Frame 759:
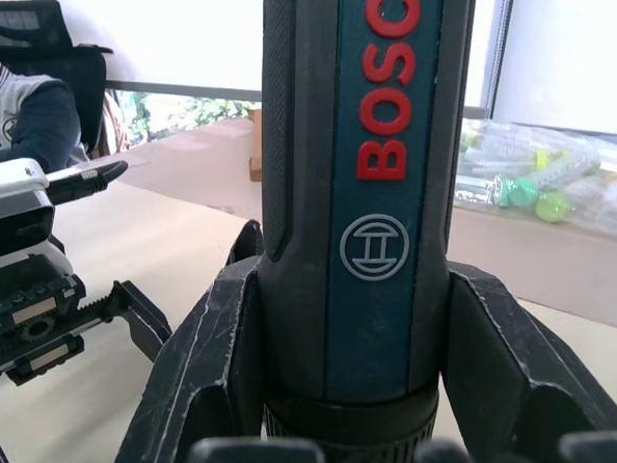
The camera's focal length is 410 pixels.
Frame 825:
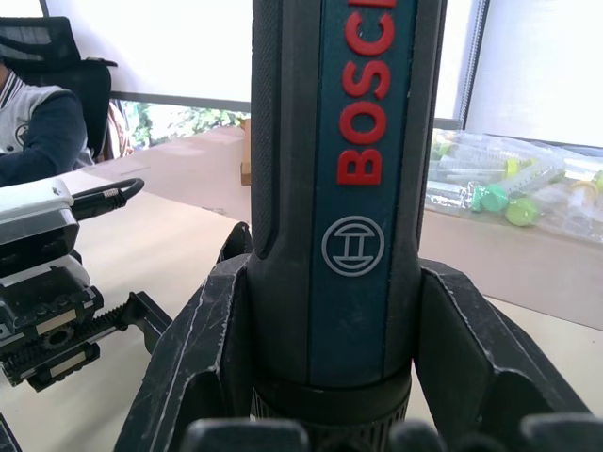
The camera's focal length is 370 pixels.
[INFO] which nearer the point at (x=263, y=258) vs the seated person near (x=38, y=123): the point at (x=263, y=258)
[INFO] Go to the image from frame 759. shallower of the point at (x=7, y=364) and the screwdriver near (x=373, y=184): the screwdriver near (x=373, y=184)
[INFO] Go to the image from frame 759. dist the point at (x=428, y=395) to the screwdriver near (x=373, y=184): 1.7 inches
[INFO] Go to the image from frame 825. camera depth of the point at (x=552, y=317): 11.3 inches
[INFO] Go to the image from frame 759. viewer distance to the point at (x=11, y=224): 7.3 inches
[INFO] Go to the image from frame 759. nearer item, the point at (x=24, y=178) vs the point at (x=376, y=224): the point at (x=376, y=224)
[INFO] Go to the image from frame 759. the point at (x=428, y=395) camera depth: 3.1 inches
